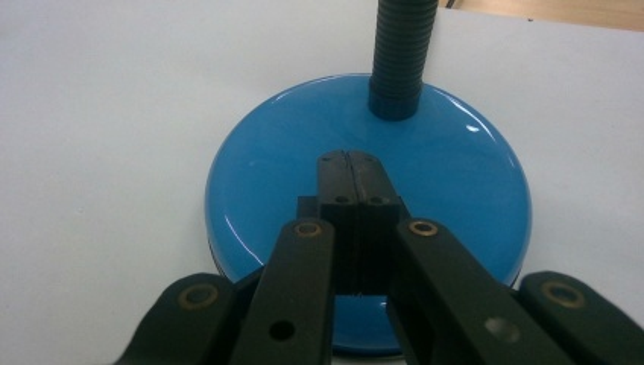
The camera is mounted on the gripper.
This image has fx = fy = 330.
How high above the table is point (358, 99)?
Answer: 0.026 meters.
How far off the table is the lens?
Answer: 0.133 meters.
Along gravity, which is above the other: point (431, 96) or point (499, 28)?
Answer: Point (431, 96).
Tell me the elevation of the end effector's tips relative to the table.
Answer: 0.039 meters.
